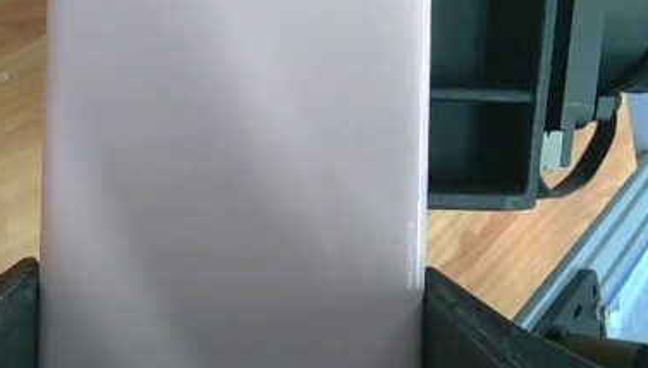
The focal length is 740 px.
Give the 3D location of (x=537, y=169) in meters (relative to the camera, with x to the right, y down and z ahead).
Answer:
(0.045, -0.003, 0.165)

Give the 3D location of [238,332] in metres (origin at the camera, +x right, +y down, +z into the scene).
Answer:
(-0.015, 0.025, 0.124)

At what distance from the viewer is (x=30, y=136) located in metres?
0.233

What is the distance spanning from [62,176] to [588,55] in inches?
4.67

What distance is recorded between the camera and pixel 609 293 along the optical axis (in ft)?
2.103

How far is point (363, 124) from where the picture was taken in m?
0.127

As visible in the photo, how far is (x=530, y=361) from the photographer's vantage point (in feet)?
0.320

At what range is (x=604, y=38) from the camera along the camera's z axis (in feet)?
0.632

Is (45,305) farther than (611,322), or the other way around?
(611,322)

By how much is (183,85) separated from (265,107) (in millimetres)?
14

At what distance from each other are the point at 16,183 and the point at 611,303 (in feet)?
1.745

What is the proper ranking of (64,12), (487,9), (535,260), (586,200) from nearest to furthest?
1. (64,12)
2. (487,9)
3. (535,260)
4. (586,200)

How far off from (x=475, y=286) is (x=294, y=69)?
36.0 centimetres

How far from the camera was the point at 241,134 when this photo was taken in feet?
0.411

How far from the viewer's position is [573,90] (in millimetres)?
172

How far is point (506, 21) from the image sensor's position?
166mm

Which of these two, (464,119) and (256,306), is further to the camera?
(464,119)

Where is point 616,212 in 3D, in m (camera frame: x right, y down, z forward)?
(0.242, 0.024, 0.654)

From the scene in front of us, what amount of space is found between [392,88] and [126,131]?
45 mm

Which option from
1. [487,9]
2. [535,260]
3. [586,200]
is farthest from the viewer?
[586,200]

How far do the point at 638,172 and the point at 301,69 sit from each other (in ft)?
2.127

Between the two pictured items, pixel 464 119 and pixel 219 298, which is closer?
pixel 219 298

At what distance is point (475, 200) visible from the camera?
16.3 centimetres
